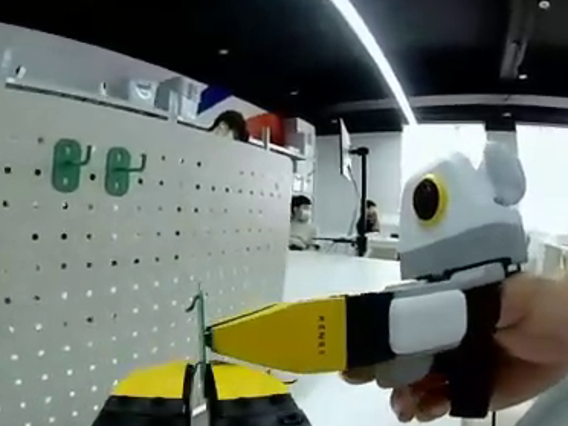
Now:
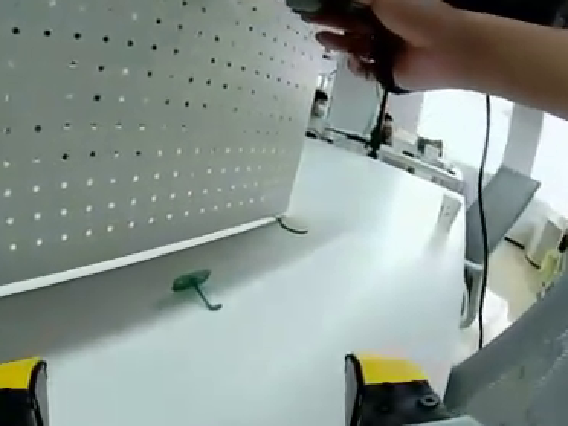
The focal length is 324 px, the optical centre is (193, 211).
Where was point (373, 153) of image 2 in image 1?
[361, 249]
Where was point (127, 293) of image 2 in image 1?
out of view
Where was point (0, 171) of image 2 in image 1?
out of view
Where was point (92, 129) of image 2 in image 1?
[65, 350]
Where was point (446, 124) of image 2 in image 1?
hidden
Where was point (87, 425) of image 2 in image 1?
out of view
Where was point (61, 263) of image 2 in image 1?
out of view
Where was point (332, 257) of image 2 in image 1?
[322, 404]
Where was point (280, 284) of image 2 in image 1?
out of view
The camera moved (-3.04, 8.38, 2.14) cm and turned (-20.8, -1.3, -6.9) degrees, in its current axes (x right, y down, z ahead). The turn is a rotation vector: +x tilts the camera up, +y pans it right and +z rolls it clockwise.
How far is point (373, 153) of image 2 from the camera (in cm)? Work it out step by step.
Match in image 1: (361, 249)
Lens distortion: too large to triangulate
Depth ≈ 205.7 cm
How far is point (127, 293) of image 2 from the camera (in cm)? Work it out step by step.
Match in image 1: out of view, so can't triangulate
Depth ≈ 30.9 cm
